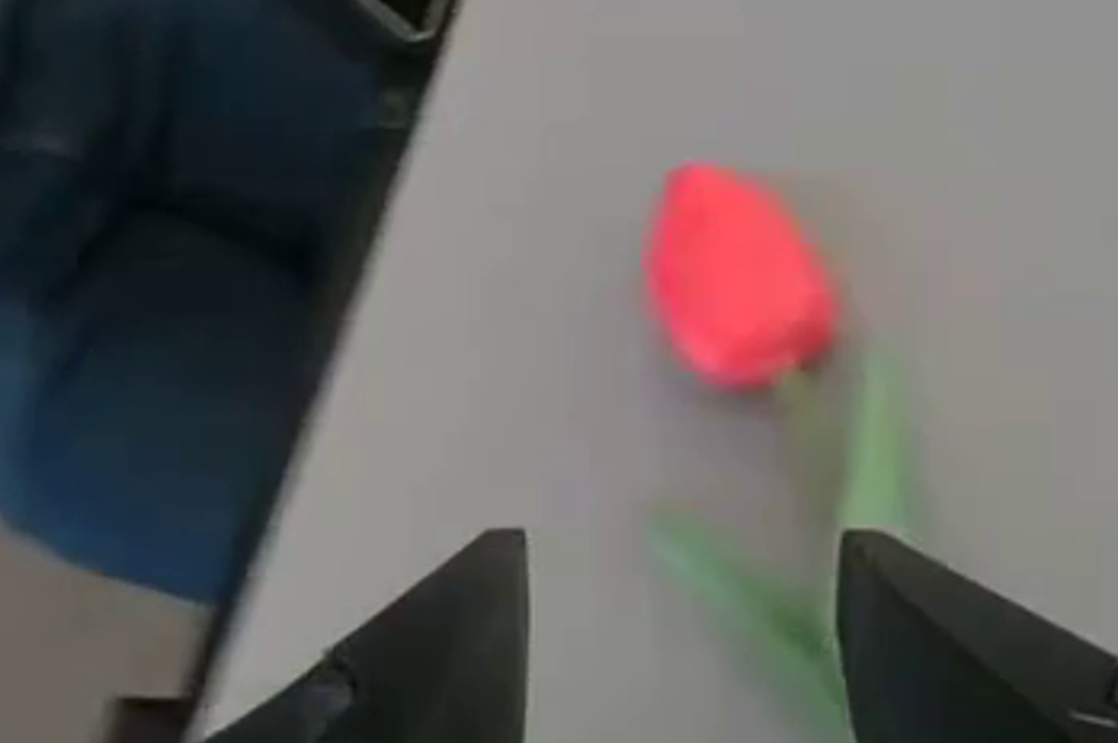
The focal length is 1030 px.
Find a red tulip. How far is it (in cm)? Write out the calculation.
Pixel: (735, 273)
Opposite edges: (680, 168), (783, 374)
Size in the image = √((783 - 680)² + (374 - 168)²) = 230 px
Actual size ≈ 4.7 cm
Distance = focal length · actual size / size in the image = 1030 · 4.7 / 230 = 21.0 cm
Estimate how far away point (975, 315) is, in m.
0.201
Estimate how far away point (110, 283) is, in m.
0.419
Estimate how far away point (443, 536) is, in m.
0.240
